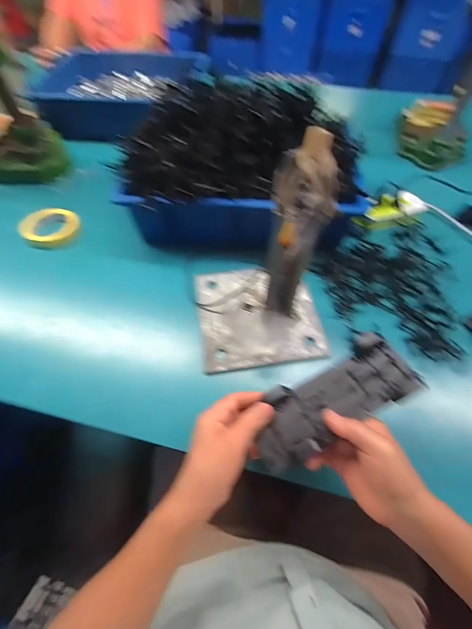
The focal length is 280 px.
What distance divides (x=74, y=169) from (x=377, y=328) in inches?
32.56

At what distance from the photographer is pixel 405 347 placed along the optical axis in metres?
0.450

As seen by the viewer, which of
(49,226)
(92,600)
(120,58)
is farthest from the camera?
(120,58)

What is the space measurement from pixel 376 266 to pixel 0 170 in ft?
2.968

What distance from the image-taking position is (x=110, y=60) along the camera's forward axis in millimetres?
863

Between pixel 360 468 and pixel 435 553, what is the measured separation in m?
0.092

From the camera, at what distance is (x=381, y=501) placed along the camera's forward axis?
271 millimetres

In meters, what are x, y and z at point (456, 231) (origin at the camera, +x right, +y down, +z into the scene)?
(0.450, -0.170, 0.575)

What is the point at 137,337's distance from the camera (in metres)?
1.012

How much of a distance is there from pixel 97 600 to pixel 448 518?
33.8 cm

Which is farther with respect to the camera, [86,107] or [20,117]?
[86,107]

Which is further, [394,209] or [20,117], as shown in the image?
[20,117]

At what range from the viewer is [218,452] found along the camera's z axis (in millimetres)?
287

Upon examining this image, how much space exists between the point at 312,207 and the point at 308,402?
0.217 m

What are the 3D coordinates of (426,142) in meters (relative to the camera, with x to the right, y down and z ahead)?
(0.500, -0.453, 0.739)

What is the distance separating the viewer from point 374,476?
27.0 centimetres

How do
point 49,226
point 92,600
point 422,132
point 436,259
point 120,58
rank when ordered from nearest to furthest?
point 92,600 → point 436,259 → point 49,226 → point 422,132 → point 120,58

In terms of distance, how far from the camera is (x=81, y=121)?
2.651 feet

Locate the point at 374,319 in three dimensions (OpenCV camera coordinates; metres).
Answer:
(0.231, 0.008, 0.471)

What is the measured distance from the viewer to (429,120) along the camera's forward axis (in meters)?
0.716

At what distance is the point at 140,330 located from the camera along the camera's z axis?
3.325 feet

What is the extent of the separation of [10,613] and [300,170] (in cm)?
106.3

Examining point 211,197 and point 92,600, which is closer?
point 92,600
